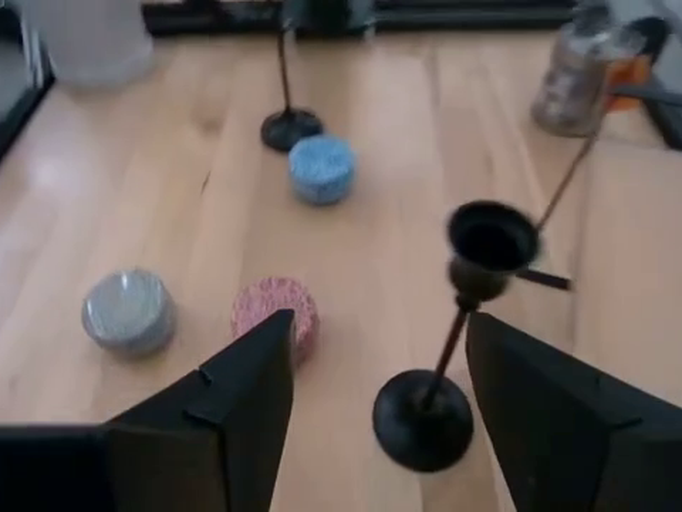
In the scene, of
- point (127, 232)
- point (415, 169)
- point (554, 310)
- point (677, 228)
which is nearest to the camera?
point (677, 228)

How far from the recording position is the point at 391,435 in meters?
0.31

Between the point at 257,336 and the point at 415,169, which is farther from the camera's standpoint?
the point at 415,169

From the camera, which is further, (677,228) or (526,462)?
(677,228)

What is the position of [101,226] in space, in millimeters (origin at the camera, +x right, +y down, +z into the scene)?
(-226, -28, 435)

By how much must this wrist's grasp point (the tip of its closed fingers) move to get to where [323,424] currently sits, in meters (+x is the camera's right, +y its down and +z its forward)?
(-0.023, 0.100, 0.214)

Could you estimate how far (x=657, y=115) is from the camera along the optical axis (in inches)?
19.74

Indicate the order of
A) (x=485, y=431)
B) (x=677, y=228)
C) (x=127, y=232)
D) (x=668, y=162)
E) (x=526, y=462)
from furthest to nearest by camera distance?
(x=127, y=232)
(x=485, y=431)
(x=668, y=162)
(x=677, y=228)
(x=526, y=462)

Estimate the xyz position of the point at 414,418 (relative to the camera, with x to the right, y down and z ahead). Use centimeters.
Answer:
(4.9, 10.9, 31.0)

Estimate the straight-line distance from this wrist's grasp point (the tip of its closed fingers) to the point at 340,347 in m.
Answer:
0.25

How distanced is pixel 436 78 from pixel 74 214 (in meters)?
0.43

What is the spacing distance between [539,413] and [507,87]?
55.2 cm

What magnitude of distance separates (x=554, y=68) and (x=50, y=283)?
52.0 cm

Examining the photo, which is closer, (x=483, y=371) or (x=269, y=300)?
(x=483, y=371)

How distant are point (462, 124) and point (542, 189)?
119 mm

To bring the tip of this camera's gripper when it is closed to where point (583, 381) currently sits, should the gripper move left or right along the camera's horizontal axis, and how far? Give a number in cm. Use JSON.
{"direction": "right", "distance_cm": 2.7}

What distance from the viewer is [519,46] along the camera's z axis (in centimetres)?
60.2

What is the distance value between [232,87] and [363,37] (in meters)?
0.20

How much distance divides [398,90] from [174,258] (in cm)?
32.7

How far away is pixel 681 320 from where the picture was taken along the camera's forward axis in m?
0.20

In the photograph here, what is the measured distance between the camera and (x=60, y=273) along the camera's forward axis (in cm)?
40.4

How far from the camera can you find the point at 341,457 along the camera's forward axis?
0.31 metres

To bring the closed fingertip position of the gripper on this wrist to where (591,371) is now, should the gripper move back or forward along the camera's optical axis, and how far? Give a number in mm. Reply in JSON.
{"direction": "back", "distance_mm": 33}

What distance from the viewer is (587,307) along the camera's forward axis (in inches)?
8.19

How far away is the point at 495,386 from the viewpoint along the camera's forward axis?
0.09 metres

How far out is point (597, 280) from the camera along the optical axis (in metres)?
0.22

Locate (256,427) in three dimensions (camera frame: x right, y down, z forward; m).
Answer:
(-0.014, 0.028, 0.075)
